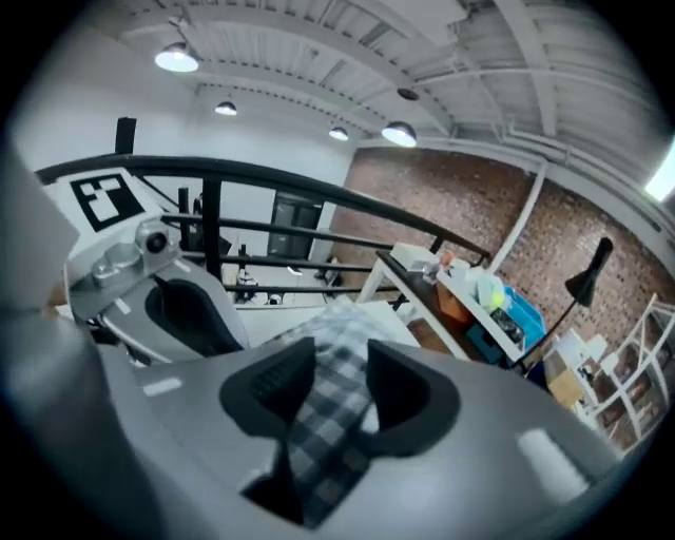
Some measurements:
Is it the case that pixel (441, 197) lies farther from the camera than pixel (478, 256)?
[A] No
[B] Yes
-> B
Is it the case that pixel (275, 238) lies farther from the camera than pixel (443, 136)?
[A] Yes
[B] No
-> A
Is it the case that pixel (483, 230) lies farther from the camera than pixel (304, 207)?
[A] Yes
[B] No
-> B
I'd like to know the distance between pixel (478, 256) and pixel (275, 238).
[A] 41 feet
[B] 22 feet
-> B
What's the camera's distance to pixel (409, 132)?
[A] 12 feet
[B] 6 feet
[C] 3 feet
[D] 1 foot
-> B
